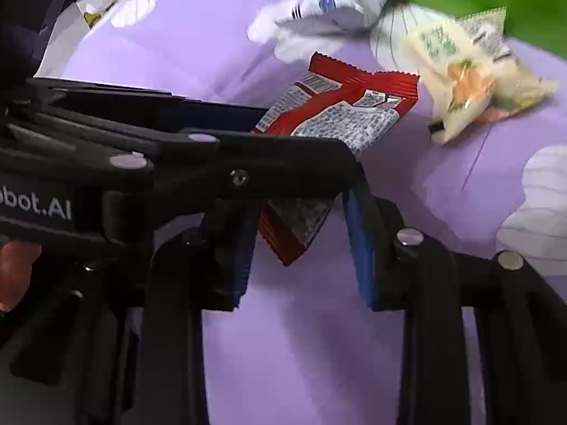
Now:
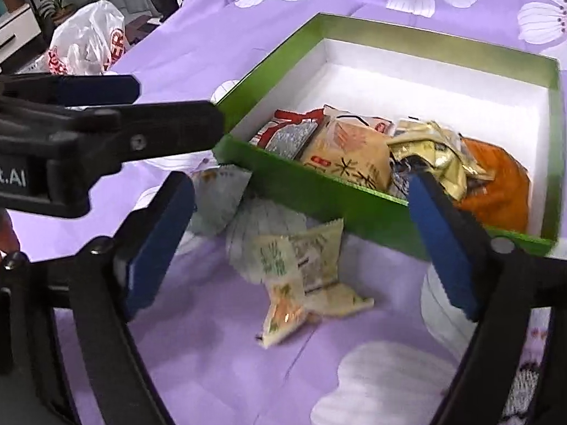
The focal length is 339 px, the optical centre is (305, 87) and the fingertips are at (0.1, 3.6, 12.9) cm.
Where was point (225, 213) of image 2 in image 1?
[371, 9]
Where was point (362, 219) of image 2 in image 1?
[524, 10]
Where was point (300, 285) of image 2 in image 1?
[483, 56]
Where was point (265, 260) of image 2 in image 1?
[430, 45]
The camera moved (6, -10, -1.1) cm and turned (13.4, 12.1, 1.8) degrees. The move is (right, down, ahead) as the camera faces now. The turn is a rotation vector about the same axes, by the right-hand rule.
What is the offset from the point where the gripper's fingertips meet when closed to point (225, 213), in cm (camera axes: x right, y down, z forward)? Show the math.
Same point in image 1: (371, 9)
Lens distortion: too large to triangulate
Estimated depth ≈ 25.3 cm
Right of the camera ≈ -6.4 cm
Down from the camera ≈ 10.1 cm
From the fingertips = (right, down, depth) − fingertips = (-6.4, 10.1, 25.3) − (0.1, 3.6, 12.9) = (-6.5, 6.5, 12.4) cm
Between the fingers? no
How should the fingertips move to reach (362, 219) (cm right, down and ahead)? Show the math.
Same point in image 1: (524, 10)
Lens distortion: too large to triangulate
Estimated depth ≈ 21.6 cm
Right of the camera ≈ 3.9 cm
Down from the camera ≈ 9.0 cm
From the fingertips = (right, down, depth) − fingertips = (3.9, 9.0, 21.6) − (0.1, 3.6, 12.9) = (3.8, 5.4, 8.7) cm
Between the fingers? no
